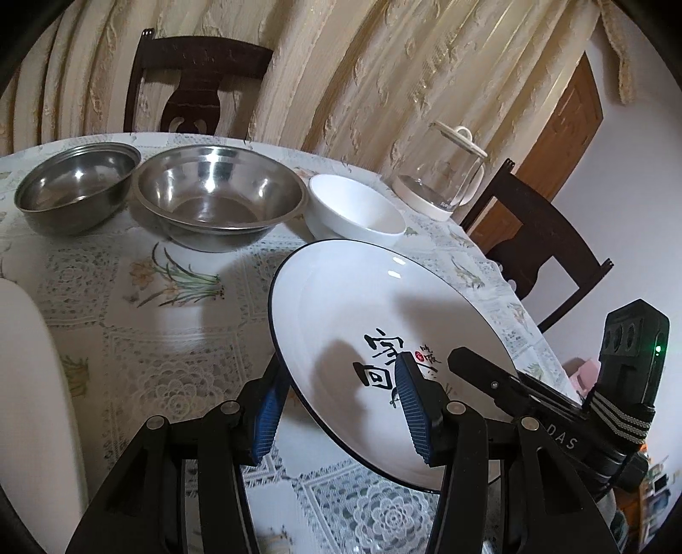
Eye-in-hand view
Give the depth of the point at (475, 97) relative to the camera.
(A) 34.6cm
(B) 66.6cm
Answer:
B
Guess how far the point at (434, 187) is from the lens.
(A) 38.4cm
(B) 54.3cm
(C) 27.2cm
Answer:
B
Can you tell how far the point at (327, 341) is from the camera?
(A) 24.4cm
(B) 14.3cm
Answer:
B
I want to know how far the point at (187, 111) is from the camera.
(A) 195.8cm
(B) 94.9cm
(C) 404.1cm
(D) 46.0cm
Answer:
D
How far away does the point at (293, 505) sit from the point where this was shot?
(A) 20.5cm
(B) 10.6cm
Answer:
B
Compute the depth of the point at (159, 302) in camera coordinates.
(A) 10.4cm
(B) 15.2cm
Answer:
B
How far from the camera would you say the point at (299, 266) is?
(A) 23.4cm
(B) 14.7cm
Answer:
B
